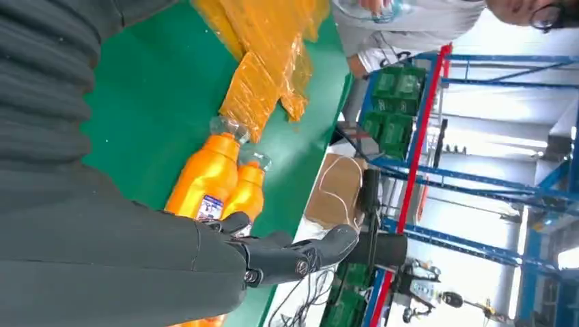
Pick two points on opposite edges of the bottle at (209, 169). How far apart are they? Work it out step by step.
True size: about 7.7 cm
Endpoints: (188, 159), (237, 183)
Size in the image = sqrt((237 - 188)^2 + (183 - 159)^2) = 55 px
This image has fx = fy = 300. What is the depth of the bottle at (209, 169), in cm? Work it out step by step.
Distance = focal length * true size / size in the image = 300 * 7.7 / 55 = 42.0 cm
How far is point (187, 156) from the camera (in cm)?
44.1
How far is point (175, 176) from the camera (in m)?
0.43
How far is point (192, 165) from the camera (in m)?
0.41
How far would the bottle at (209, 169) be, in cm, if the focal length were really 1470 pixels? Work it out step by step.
Distance = focal length * true size / size in the image = 1470 * 7.7 / 55 = 205.8 cm
